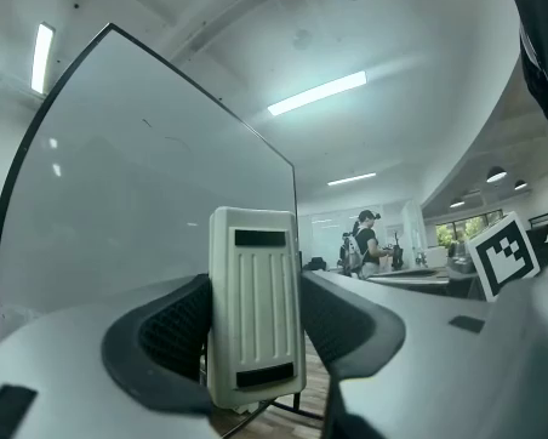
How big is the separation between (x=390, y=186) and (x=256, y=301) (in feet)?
22.309

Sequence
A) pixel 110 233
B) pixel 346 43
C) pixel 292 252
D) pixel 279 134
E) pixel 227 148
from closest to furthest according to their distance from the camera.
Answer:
pixel 292 252 < pixel 110 233 < pixel 227 148 < pixel 346 43 < pixel 279 134

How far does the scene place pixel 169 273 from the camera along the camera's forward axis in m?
0.441

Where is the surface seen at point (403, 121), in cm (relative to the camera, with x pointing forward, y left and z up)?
(344.7, -305.1, 209.5)

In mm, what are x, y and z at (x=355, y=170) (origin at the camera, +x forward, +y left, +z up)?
(5712, -2725, 1542)

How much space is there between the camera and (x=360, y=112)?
321.2cm

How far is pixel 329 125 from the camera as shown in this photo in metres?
3.632

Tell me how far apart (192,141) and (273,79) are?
9.295 ft

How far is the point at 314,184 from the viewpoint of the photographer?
641.3 cm

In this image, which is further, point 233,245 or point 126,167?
point 126,167

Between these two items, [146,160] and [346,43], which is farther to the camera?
[346,43]

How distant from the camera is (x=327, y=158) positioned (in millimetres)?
5079

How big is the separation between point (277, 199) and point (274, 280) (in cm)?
91.3

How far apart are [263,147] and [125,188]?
2.439 feet

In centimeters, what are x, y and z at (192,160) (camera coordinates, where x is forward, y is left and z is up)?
(53.2, 26.4, 18.7)

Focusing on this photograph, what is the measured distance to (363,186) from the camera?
232.79 inches

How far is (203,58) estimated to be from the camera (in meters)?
1.869

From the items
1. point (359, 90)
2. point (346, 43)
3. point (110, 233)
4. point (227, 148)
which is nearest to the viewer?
point (110, 233)

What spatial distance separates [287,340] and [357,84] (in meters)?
2.481

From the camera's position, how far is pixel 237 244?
3.85 inches

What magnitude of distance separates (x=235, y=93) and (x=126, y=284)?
3348mm

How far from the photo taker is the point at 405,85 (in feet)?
8.006
